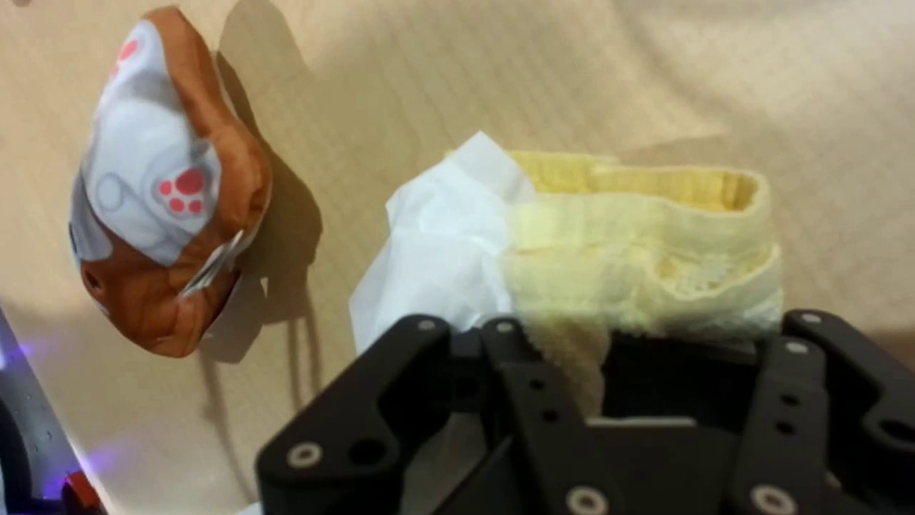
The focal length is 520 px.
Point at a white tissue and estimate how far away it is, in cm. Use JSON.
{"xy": [433, 276], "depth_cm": 14.6}
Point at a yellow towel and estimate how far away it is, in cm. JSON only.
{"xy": [643, 256], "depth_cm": 12.4}
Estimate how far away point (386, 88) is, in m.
0.198
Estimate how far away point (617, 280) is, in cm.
12.2
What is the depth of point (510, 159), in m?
0.150
